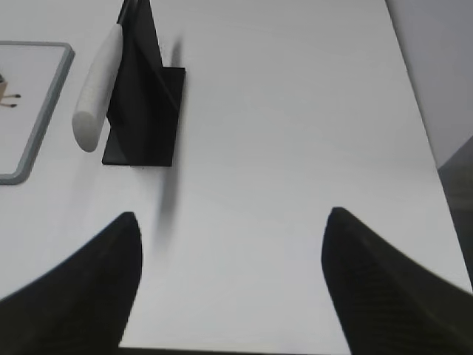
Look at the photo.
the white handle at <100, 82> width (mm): 23
